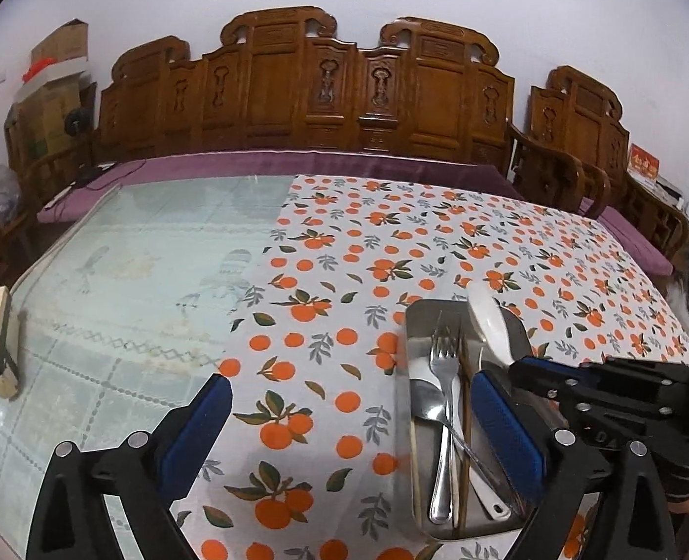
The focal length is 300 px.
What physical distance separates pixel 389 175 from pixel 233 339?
2.741 feet

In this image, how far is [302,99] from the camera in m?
1.102

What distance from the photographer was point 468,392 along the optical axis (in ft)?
0.773

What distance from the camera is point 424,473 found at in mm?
198

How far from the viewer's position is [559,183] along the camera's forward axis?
0.755m

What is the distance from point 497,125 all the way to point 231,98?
1.173m

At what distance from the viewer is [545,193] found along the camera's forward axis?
0.832 meters

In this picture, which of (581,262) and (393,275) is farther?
(581,262)

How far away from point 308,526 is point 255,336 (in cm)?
19.1

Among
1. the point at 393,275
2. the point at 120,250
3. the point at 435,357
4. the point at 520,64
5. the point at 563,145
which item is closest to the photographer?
the point at 435,357

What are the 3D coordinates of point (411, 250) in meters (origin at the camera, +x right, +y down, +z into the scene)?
(0.097, -0.043, 0.434)

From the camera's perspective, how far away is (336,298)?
1.145 ft

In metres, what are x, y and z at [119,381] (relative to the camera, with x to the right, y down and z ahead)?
(-0.238, 0.104, 0.242)

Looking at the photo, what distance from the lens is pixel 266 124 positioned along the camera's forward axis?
3.772 ft

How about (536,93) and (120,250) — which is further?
(536,93)

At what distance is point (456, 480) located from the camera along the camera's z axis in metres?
0.190

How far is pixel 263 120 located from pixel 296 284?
1.080 meters
